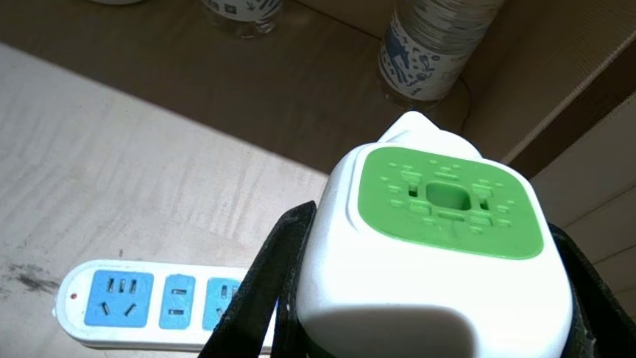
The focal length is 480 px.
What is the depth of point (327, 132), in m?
0.380
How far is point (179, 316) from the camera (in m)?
0.285
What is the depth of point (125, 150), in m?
0.340
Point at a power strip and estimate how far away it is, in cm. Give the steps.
Position in the image: (132, 303)
Endpoints: (147, 348), (150, 262)
Size in the image = √((150 − 147)² + (348 − 262)²) = 86 px
True size ≈ 5.3 cm
Depth = focal length × true size / size in the image = 480 × 5.3 / 86 = 29.6 cm
